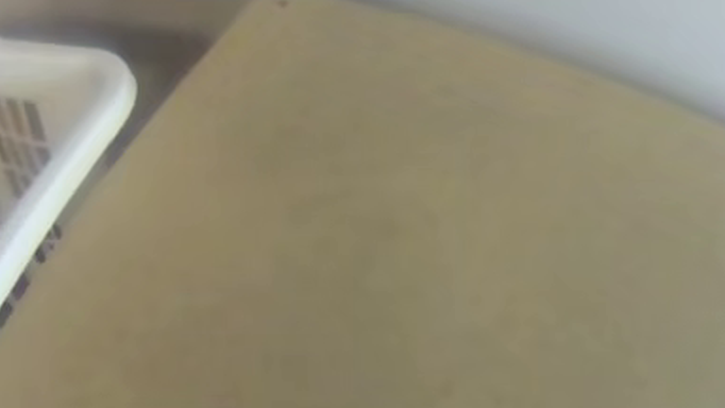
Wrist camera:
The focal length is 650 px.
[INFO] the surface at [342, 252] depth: 0.34 metres.
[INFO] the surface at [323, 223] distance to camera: 0.36 metres.
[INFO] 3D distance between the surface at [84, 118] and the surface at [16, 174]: 0.19 metres.
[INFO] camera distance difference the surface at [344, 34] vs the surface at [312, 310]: 0.16 metres.
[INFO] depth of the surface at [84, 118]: 0.36 metres.
